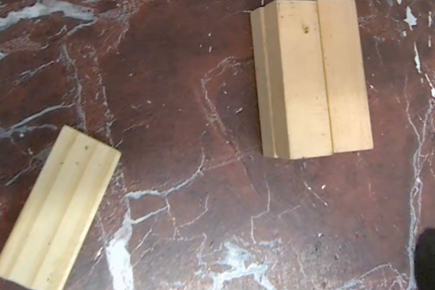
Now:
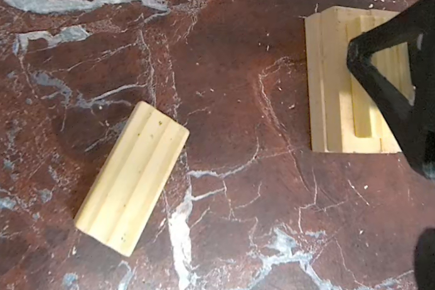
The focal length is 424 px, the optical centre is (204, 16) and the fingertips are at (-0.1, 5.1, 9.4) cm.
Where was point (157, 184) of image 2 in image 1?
[86, 215]
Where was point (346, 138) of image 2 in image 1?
[295, 142]
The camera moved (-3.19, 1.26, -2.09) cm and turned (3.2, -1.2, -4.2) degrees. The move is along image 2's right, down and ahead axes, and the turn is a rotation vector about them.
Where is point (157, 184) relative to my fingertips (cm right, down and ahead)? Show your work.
Same point in image 1: (86, 215)
Lens distortion: small
Without the rotation = (86, 215) rotated by (-3.2, 1.2, 4.2) degrees = (77, 234)
Shift in x = 77 - 157 = -80 px
Pixels from centre = 77 - 204 = -127 px
Depth = (focal length * move right - pixels from centre * move ahead) / shift = (424 * (-3.19) - (-127) * (-2.09)) / (-80) = (-1352.56 - 265.43) / (-80) = -1617.99 / (-80) = 20.2 cm
Right of the camera ≈ -2.3 cm
Down from the camera ≈ 7.5 cm
Offset = (right, down, depth) - fingertips = (-2.3, 7.5, 20.2) - (-0.1, 5.1, 9.4) = (-2.2, 2.4, 10.8) cm
If I closed now, would that point be between the fingertips? no
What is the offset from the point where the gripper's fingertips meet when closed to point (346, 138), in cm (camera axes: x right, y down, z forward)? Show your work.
Same point in image 1: (295, 142)
Lens distortion: small
Without the rotation = (295, 142) rotated by (-3.2, 1.2, 4.2) degrees = (296, 176)
Shift in x = 296 - 346 = -50 px
Pixels from centre = 296 - 204 = 92 px
Depth = (focal length * move right - pixels from centre * move ahead) / shift = (424 * (-3.19) - 92 * (-2.09)) / (-50) = (-1352.56 - (-192.28)) / (-50) = -1160.28 / (-50) = 23.2 cm
Right of the camera ≈ 7.8 cm
Down from the camera ≈ 6.3 cm
Offset = (right, down, depth) - fingertips = (7.8, 6.3, 23.2) - (-0.1, 5.1, 9.4) = (7.9, 1.2, 13.8) cm
If I closed now, would that point be between the fingertips? no
